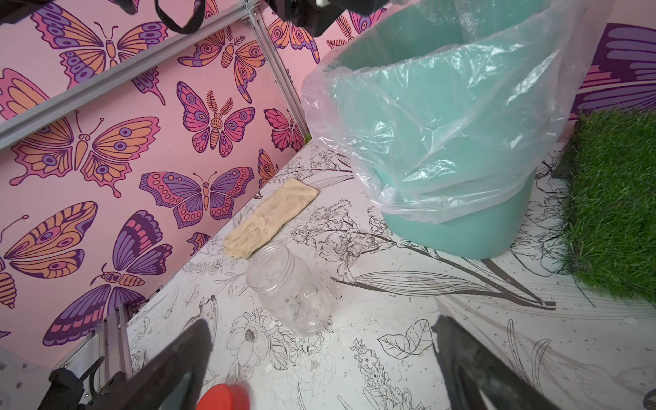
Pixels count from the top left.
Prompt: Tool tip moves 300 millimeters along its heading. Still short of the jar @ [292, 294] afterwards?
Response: No

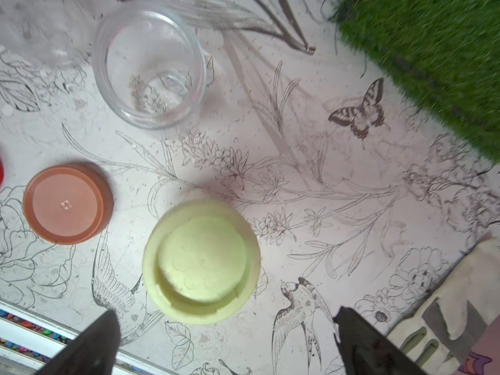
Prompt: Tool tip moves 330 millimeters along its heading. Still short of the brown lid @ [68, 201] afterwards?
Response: No

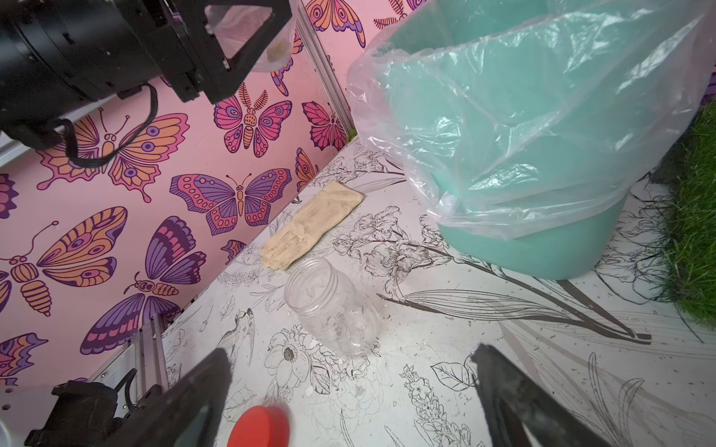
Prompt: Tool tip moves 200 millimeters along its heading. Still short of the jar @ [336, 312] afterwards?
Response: No

